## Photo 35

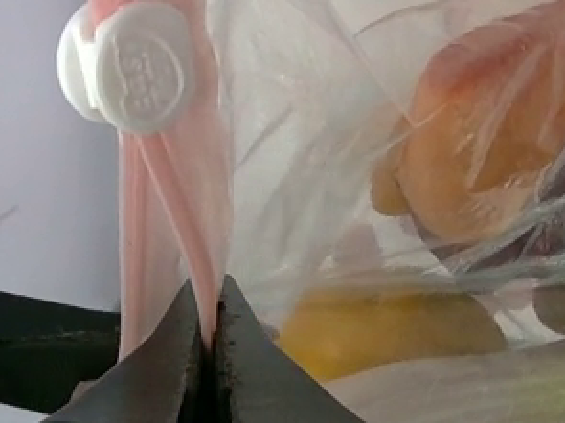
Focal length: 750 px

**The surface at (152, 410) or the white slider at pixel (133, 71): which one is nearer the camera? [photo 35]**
surface at (152, 410)

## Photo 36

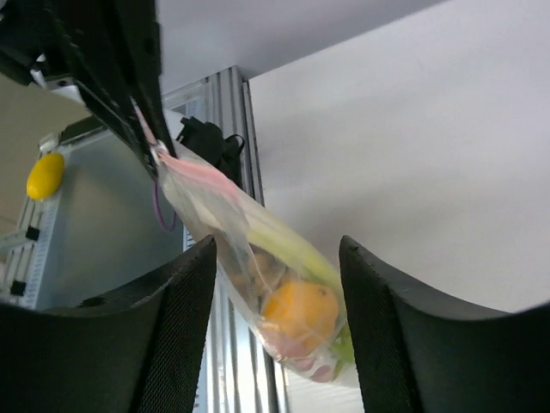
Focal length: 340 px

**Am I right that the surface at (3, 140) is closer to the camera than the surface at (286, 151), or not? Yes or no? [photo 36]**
No.

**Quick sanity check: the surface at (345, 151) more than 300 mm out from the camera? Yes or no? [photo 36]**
Yes.

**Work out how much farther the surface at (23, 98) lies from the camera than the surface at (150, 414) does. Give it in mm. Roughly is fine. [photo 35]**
715

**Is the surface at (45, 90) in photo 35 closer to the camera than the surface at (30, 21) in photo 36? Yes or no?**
No.

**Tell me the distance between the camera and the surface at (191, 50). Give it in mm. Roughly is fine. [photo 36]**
727

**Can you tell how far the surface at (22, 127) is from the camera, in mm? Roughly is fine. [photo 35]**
796

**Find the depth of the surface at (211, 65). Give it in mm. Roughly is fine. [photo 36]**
768

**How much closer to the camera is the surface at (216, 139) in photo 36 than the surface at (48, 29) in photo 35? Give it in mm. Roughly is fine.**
312

